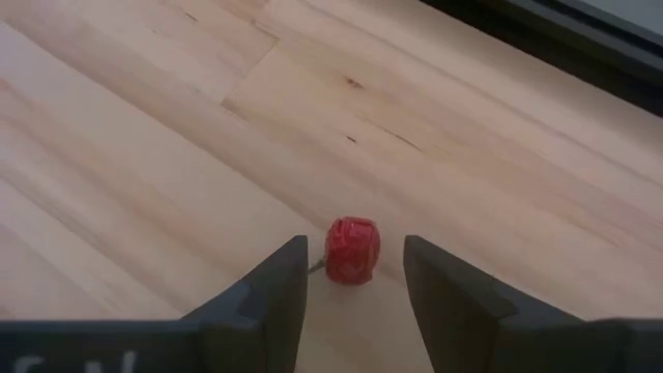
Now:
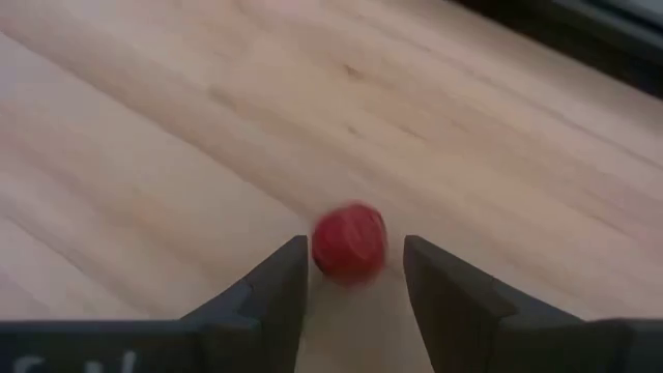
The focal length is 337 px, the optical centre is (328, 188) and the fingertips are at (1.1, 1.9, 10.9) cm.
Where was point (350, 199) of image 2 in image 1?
[349, 204]
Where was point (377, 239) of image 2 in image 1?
[374, 245]
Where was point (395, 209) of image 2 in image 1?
[391, 215]
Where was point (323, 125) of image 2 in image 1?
[326, 135]
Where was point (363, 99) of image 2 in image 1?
[364, 111]
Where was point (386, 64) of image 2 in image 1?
[387, 76]
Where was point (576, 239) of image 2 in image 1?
[561, 247]
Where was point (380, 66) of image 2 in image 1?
[381, 78]
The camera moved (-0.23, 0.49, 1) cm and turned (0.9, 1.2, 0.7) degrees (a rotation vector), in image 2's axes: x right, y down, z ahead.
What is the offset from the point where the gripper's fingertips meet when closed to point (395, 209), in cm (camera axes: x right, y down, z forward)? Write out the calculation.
Same point in image 1: (391, 215)
Lens distortion: small
Without the rotation = (391, 215) rotated by (-0.9, -1.2, -0.7) degrees = (384, 219)
Disparity in x = 384 - 395 = -11 px
Pixels from centre = 384 - 328 = 56 px
Depth = (focal length * move right - pixels from centre * move ahead) / disparity = (337 * (-0.23) - 56 * 1) / (-11) = (-77.51 - 56) / (-11) = -133.51 / (-11) = 12.1 cm
Right of the camera = (x - centre x) * depth / focal length = (395 - 328) * 12.1 / 337 = 2.4 cm
Down from the camera = (y - centre y) * depth / focal length = (209 - 188) * 12.1 / 337 = 0.8 cm
From the fingertips = (right, down, depth) - fingertips = (2.4, 0.8, 12.1) - (1.1, 1.9, 10.9) = (1.3, -1.1, 1.2) cm
Between the fingers? no
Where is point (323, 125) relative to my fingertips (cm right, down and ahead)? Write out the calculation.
Same point in image 1: (326, 135)
Lens distortion: small
Without the rotation = (326, 135) rotated by (-0.9, -1.2, -0.7) degrees = (318, 140)
Disparity in y = 140 - 125 = 15 px
Pixels from centre = 140 - 188 = -48 px
Depth = (focal length * move down - pixels from centre * move ahead) / disparity = (337 * 0.49 - (-48) * 1) / 15 = (165.13 - (-48)) / 15 = 213.13 / 15 = 14.2 cm
Right of the camera = (x - centre x) * depth / focal length = (323 - 328) * 14.2 / 337 = -0.2 cm
Down from the camera = (y - centre y) * depth / focal length = (125 - 188) * 14.2 / 337 = -2.7 cm
From the fingertips = (right, down, depth) - fingertips = (-0.2, -2.7, 14.2) - (1.1, 1.9, 10.9) = (-1.3, -4.6, 3.3) cm
Between the fingers? no
